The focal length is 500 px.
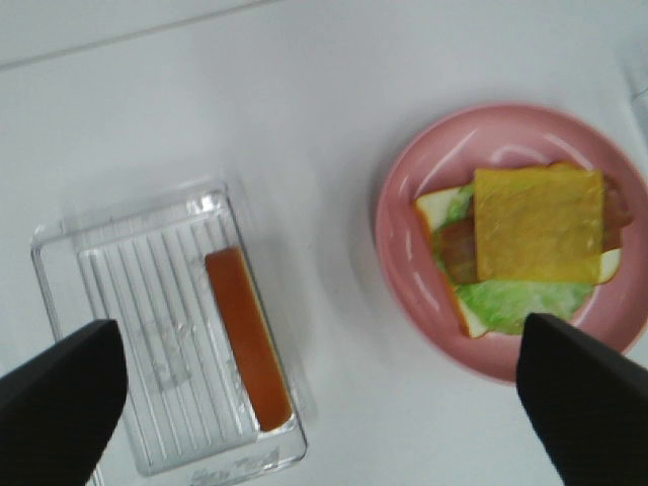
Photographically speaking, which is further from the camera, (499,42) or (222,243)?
(499,42)

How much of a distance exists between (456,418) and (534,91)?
10.32 inches

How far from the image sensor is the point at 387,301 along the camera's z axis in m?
0.378

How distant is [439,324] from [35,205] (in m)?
0.314

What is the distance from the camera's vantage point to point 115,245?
0.376 metres

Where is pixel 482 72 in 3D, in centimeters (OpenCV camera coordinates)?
(13.0, -12.0, 40.7)

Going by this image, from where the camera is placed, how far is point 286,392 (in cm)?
24.7

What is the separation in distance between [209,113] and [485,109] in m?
0.211

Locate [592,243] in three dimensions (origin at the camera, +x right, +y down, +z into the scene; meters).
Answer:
(0.188, 0.016, 0.350)

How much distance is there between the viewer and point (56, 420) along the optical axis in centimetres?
9.2

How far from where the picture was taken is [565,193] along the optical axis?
35.4 centimetres

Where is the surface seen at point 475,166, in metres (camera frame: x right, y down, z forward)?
(0.119, -0.042, 0.390)

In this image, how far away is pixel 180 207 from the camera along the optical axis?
382mm

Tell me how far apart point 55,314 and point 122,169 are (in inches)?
4.58

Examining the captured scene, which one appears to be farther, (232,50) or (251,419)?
(232,50)

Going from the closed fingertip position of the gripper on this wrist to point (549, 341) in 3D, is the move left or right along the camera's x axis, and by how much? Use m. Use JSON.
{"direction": "right", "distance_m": 0.049}

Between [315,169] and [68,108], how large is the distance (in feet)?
0.645

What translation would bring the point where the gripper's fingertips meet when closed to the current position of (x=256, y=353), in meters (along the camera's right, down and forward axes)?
(-0.031, 0.032, 0.118)

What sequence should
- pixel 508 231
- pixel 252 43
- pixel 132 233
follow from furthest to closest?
pixel 252 43 → pixel 132 233 → pixel 508 231

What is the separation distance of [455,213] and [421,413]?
5.85 inches

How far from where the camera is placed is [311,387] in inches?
14.49

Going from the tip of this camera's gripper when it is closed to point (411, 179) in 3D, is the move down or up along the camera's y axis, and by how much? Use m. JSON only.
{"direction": "up", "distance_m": 0.063}

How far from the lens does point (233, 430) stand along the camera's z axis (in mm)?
361

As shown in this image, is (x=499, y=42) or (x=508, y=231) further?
(x=499, y=42)

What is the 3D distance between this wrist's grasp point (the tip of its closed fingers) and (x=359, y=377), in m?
0.264

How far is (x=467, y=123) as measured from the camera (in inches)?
15.00

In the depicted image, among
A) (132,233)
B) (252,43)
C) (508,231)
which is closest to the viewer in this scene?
(508,231)
